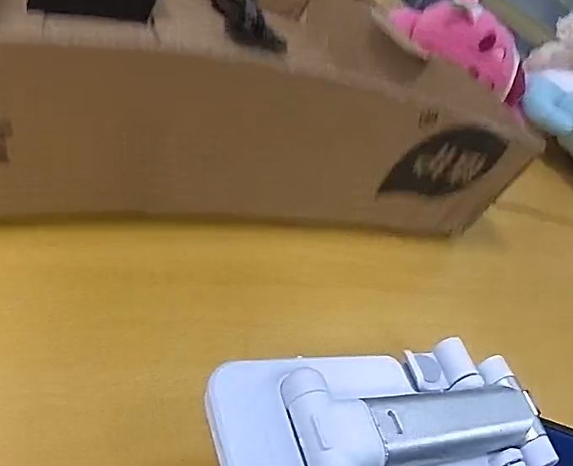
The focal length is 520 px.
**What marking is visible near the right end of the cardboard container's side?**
A dark, leaf-shaped printed logo with lighter characters.

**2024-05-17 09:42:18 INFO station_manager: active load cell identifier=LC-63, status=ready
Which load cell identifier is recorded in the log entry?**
LC-63

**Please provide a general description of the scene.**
A white and silver folding stand lies on a yellowish tabletop in the foreground. Behind it is an open cardboard box with dark items inside, and pink and light blue soft toys are visible at the upper right. The image is somewhat blurry and tilted.

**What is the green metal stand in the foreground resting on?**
The stand is white and silver, not green; it rests on a yellowish wooden surface.

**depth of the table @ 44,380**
~0.152 m.

